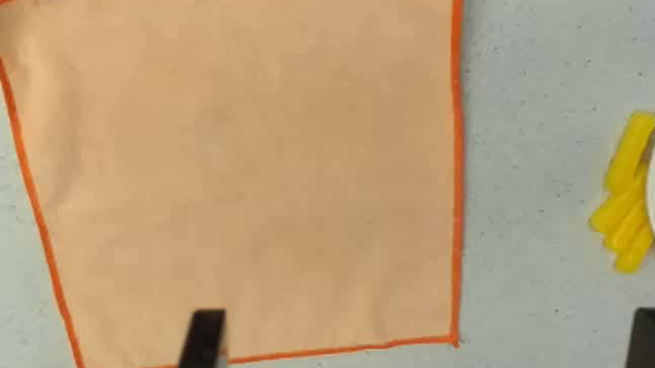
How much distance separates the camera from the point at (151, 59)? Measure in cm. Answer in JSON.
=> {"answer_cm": 44.8}
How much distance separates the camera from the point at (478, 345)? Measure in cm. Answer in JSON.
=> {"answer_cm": 54.4}
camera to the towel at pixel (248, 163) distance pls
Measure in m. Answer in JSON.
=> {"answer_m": 0.478}
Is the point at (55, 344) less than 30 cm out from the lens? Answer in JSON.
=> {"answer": false}
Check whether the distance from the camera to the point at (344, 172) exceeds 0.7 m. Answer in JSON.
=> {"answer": false}
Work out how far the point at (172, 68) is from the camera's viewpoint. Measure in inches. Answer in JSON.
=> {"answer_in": 17.8}
